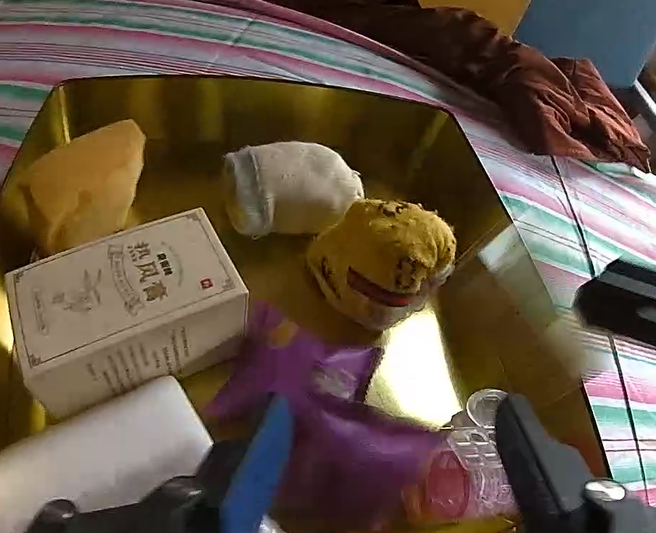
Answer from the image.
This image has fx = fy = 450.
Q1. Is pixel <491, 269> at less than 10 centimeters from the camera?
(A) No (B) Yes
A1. A

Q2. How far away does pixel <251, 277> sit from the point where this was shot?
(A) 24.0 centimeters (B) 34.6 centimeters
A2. A

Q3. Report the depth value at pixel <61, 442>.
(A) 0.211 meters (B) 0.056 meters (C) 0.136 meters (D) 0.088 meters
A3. C

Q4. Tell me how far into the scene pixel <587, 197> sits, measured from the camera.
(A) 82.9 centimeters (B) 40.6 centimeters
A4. B

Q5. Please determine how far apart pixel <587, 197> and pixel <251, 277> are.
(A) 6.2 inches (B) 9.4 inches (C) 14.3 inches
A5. C

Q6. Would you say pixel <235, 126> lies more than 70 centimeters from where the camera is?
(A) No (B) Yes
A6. A

